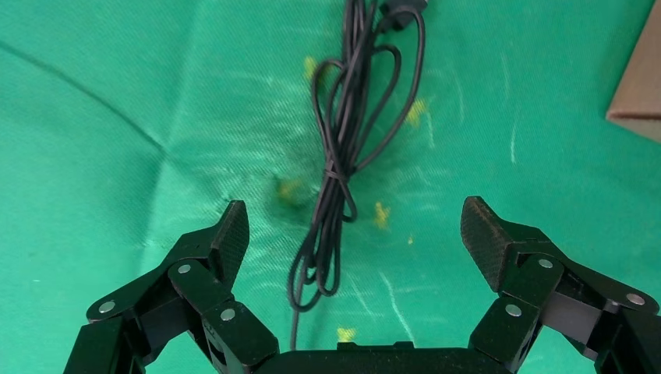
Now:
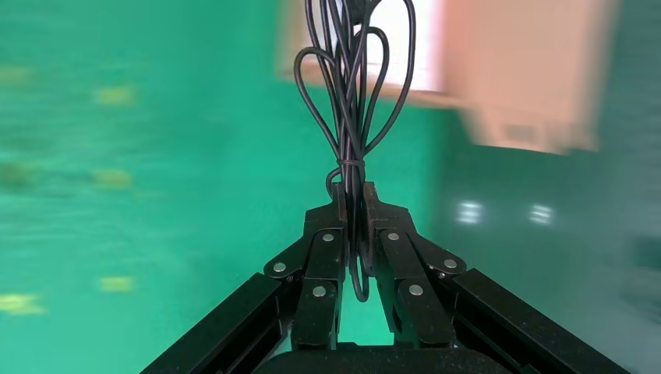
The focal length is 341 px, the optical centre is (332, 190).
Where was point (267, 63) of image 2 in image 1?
[591, 88]
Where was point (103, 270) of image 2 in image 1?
[344, 314]
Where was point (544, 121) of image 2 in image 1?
out of view
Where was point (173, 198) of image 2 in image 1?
[437, 244]
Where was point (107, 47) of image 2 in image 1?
[430, 46]
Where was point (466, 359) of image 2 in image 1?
on the gripper
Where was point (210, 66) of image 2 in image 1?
[527, 84]
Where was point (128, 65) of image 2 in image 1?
[443, 73]
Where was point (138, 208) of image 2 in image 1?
[399, 250]
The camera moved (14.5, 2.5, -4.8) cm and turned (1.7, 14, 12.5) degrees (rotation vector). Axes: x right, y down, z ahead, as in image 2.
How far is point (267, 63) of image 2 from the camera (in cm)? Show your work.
In image 1: (591, 88)
Lens distortion: small
With the camera's turn undone = (591, 88) rotated by (-1.7, -14, -12.5) degrees = (455, 73)
Parallax in x = 455 - 267 = 188 px
Pixels from centre = 455 - 332 = 123 px
Depth = (focal length * move right - pixels from centre * move ahead) / parallax = (341 * 14.5 - 123 * (-4.8)) / 188 = (4944.5 - (-590.4)) / 188 = 5534.9 / 188 = 29.4 cm
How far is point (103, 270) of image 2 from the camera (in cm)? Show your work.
In image 1: (344, 314)
Lens distortion: small
With the camera's turn undone = (344, 314) rotated by (-1.7, -14, -12.5) degrees = (289, 331)
Parallax in x = 289 - 103 = 186 px
Pixels from centre = 289 - 332 = -43 px
Depth = (focal length * move right - pixels from centre * move ahead) / parallax = (341 * 14.5 - (-43) * (-4.8)) / 186 = (4944.5 - 206.4) / 186 = 4738.1 / 186 = 25.5 cm
